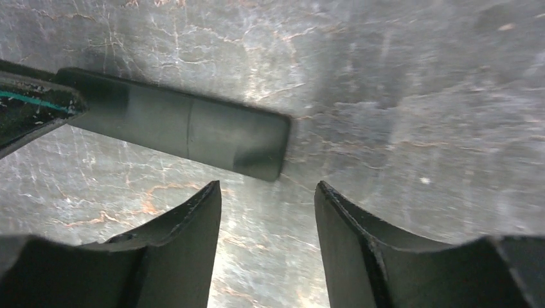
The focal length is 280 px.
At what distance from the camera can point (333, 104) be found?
146 mm

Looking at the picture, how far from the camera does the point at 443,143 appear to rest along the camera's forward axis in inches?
5.41

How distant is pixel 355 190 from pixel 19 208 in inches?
11.19

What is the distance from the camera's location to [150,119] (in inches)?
6.43

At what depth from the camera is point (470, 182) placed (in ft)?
0.458

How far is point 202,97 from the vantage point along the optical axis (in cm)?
16.3

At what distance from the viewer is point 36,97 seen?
0.129m

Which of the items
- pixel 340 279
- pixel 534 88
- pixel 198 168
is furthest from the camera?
pixel 198 168

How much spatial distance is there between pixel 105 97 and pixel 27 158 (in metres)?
0.116

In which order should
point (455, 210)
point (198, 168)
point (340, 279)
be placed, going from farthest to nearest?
point (198, 168) → point (455, 210) → point (340, 279)

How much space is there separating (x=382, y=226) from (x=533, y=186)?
0.337ft

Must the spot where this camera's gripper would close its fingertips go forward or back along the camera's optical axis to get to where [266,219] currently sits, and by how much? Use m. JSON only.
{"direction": "forward", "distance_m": 0.029}

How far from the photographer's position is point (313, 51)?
0.140 m

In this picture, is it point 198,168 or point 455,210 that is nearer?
point 455,210

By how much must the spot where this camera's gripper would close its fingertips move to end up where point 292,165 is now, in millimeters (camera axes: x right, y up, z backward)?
(14, 10, -13)

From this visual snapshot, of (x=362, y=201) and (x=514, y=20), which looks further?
(x=362, y=201)

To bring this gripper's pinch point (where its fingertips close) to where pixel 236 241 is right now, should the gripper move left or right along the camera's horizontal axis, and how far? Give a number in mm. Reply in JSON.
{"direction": "left", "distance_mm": 22}

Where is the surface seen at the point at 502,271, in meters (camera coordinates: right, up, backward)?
(0.029, -0.014, -0.034)

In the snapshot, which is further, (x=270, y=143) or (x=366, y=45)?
(x=270, y=143)

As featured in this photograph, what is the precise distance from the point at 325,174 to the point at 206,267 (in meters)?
0.081

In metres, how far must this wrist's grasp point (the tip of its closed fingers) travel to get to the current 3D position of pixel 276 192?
0.022

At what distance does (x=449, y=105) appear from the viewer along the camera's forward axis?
0.432 feet

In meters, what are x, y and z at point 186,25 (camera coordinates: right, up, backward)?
(-0.047, 0.072, -0.153)

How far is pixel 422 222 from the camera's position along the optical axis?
153 mm

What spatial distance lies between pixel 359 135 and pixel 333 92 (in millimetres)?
26

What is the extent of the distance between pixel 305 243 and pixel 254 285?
55 millimetres

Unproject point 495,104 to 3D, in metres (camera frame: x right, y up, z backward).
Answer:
(0.103, 0.023, -0.127)
